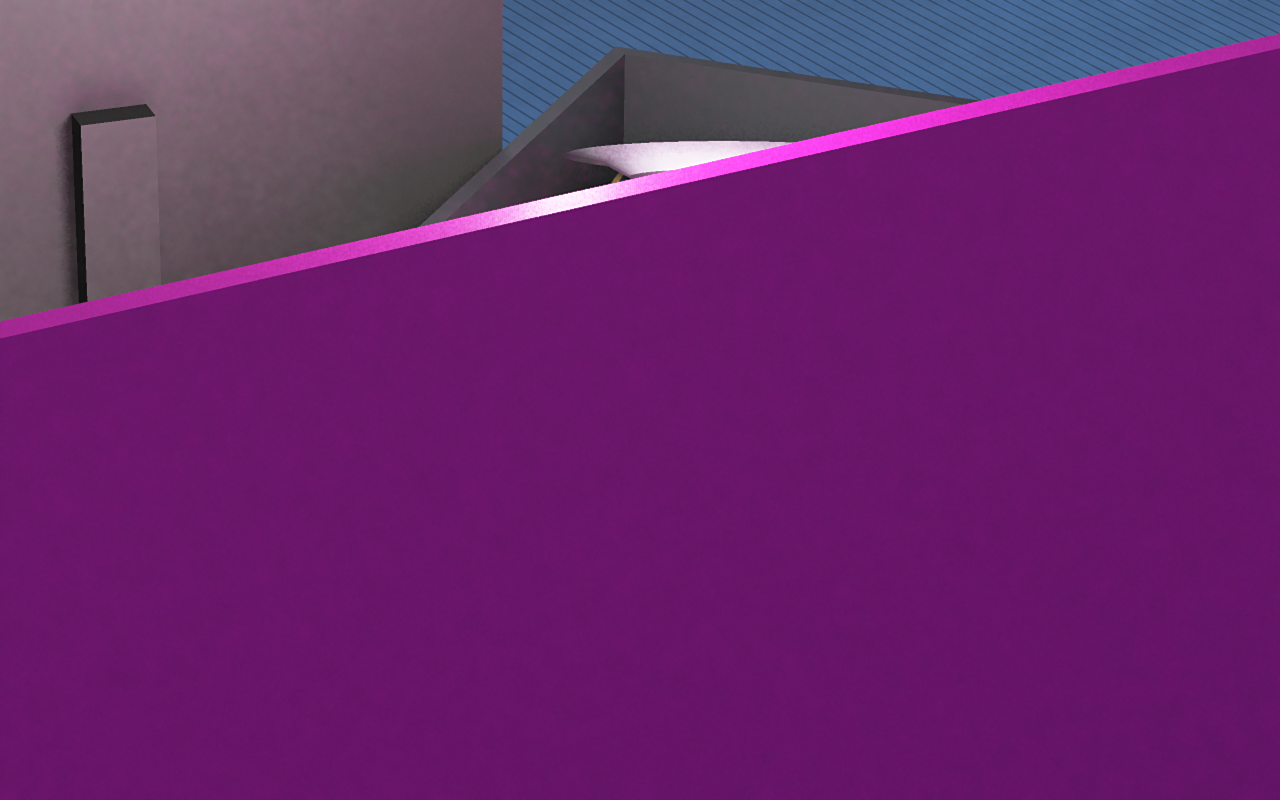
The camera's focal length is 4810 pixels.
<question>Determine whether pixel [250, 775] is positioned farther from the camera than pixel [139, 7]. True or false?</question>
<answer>false</answer>
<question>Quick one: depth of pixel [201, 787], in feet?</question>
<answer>approximately 8.9 feet</answer>
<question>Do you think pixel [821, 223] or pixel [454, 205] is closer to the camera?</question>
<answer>pixel [821, 223]</answer>
